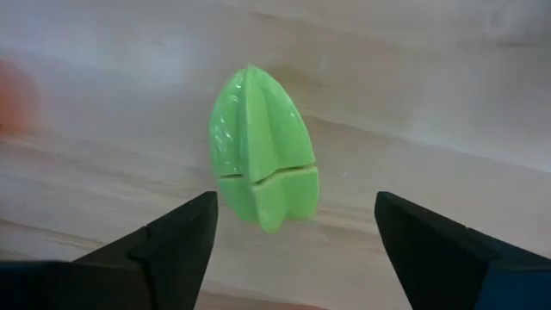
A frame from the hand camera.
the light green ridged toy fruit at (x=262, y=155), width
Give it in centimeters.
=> Approx. 4.6cm
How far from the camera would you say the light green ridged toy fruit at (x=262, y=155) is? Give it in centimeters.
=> Approx. 11.8cm
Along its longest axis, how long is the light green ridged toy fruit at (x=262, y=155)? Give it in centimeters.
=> Approx. 6.9cm
